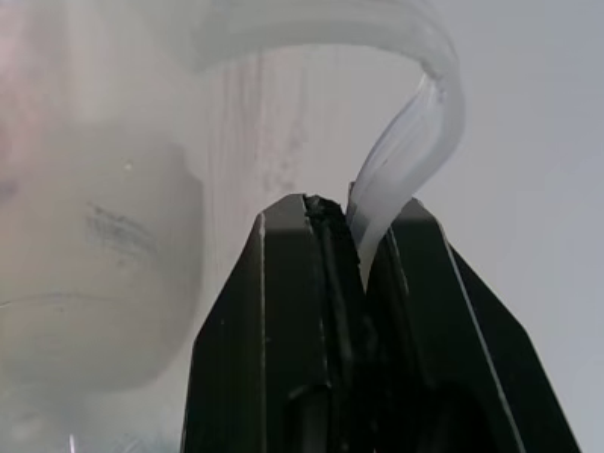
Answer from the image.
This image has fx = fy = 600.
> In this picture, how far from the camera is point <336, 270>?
It's about 2.6 inches away.
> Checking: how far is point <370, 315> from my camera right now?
Somewhere near 2.6 inches.
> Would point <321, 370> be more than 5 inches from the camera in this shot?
No.
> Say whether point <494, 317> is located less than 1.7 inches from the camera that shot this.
No.
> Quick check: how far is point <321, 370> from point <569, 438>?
~0.9 inches
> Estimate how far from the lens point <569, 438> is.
Estimated at 2.3 inches.
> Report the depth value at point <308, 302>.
About 2.4 inches.
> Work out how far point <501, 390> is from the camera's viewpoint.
2.3 inches from the camera.
